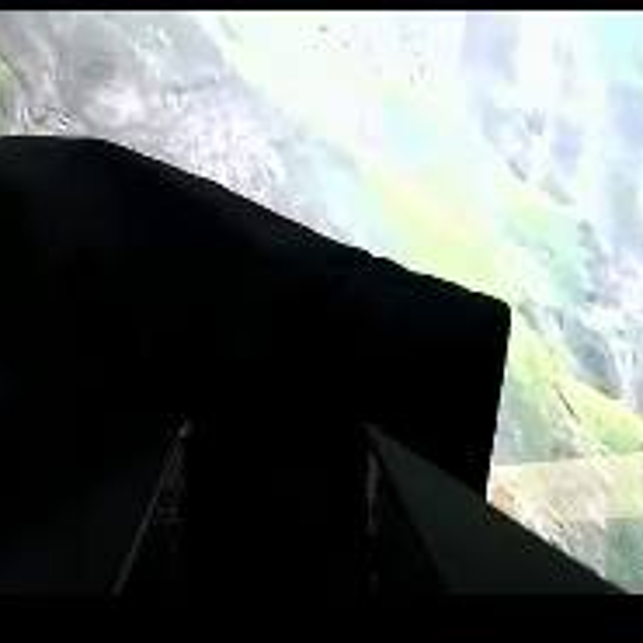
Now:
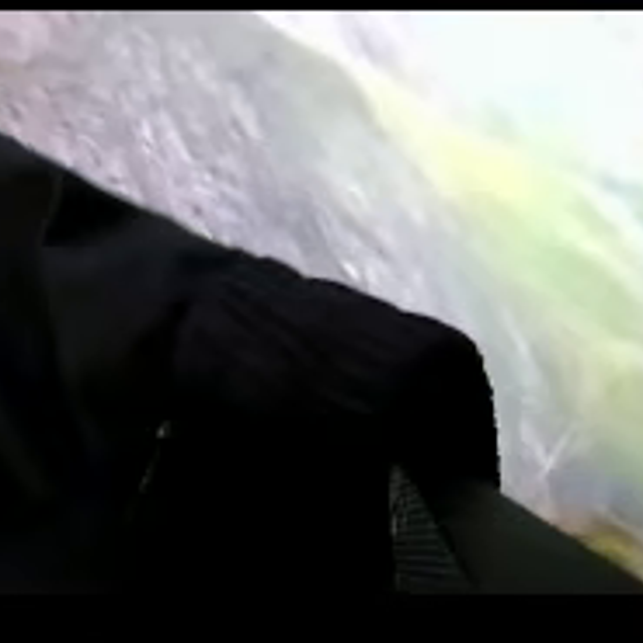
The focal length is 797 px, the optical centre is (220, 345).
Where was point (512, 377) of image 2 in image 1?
hidden
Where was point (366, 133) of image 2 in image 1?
[384, 195]
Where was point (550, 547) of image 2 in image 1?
on the gripper
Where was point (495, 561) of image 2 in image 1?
on the gripper
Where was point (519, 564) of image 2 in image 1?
on the gripper
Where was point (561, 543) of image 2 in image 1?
on the gripper
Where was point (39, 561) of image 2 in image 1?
on the gripper
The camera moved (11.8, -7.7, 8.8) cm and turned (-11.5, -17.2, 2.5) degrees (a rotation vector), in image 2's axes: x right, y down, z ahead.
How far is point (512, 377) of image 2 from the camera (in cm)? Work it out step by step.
Same point in image 1: hidden, so can't triangulate
Depth by eye ~ 17.9 cm
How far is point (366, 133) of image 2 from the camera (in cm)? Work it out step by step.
Same point in image 1: (384, 195)
Lens distortion: small
Without the rotation = (384, 195) rotated by (11.5, 17.2, -2.5) degrees = (669, -25)
Parallax in x = 669 - 366 = 303 px
Pixels from centre = 669 - 220 = 449 px
Depth = (focal length * move right - pixels from centre * move ahead) / parallax = (797 * 11.8 - 449 * 8.8) / 303 = (9404.6 - 3951.2) / 303 = 5453.4 / 303 = 18.0 cm
